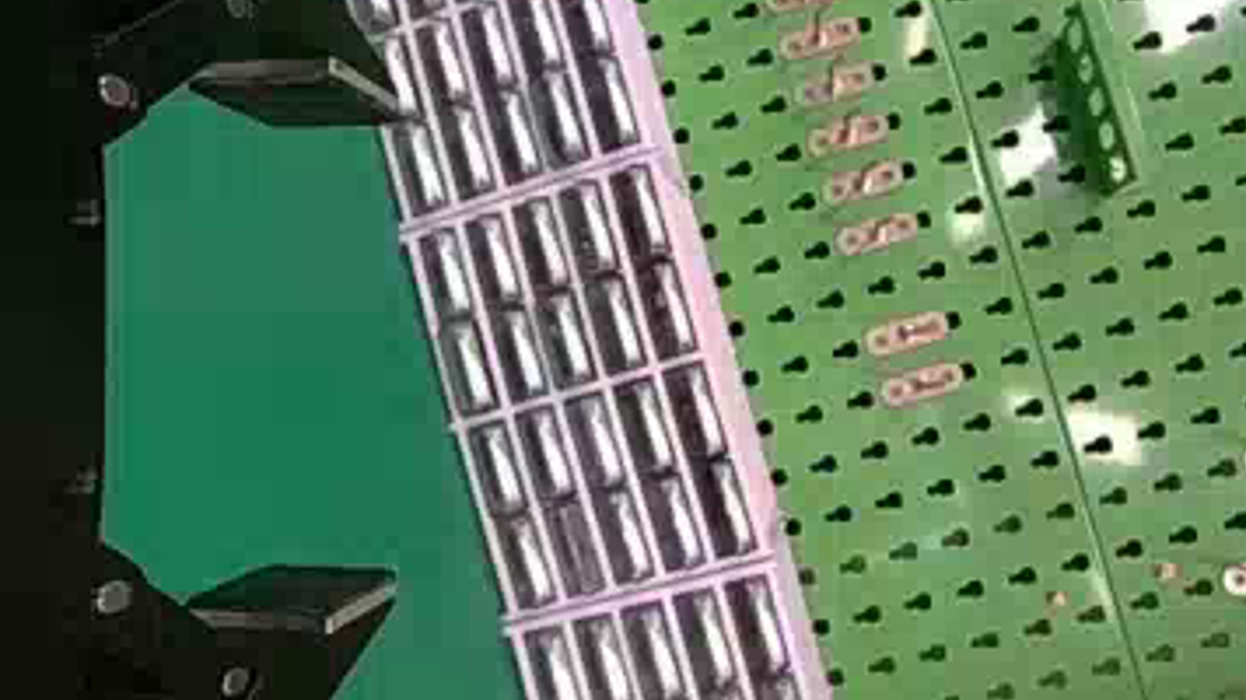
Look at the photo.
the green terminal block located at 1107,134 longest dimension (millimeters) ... 163
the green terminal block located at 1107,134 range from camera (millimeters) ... 657
